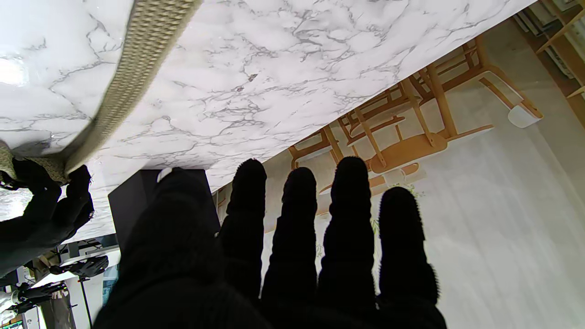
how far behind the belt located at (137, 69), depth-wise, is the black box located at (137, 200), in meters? ~0.24 m
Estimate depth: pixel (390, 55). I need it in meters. ~0.35 m
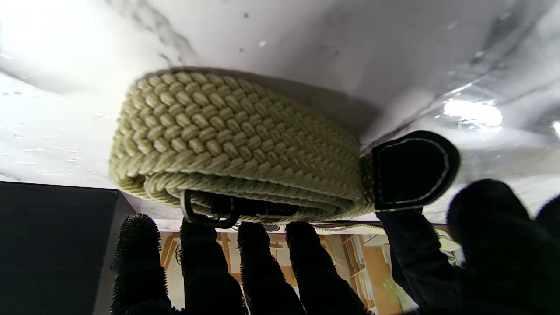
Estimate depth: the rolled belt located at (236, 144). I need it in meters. ~0.06 m
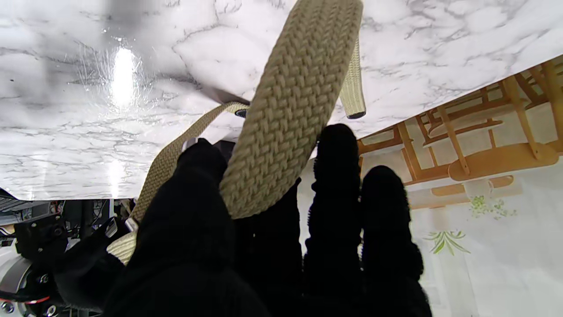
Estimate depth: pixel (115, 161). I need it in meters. ~0.53 m
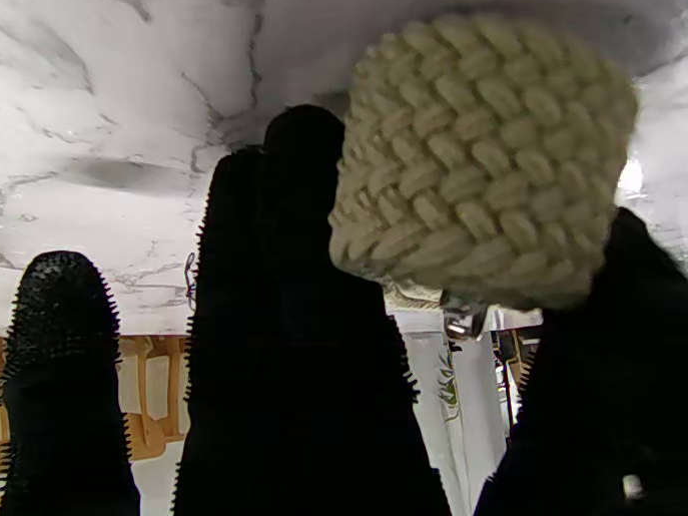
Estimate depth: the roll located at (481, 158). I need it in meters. ~0.07 m
